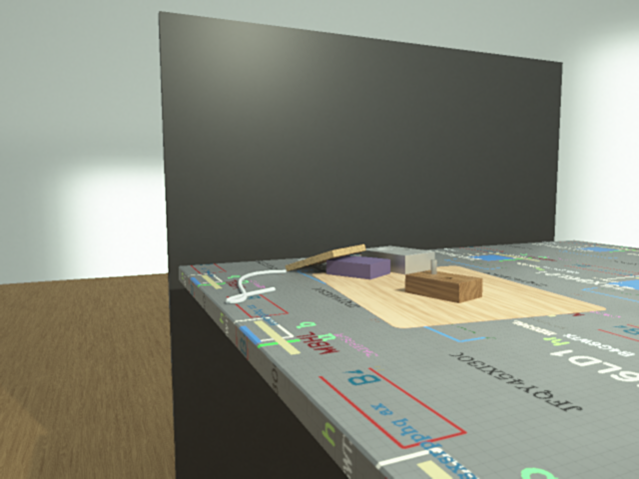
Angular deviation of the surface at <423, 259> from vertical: 0°
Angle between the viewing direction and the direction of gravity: 84°
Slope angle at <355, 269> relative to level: 90°
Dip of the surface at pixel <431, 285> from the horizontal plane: 90°
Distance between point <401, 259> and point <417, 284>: 17.2 cm
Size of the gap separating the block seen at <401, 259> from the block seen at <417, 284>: 11.1 cm
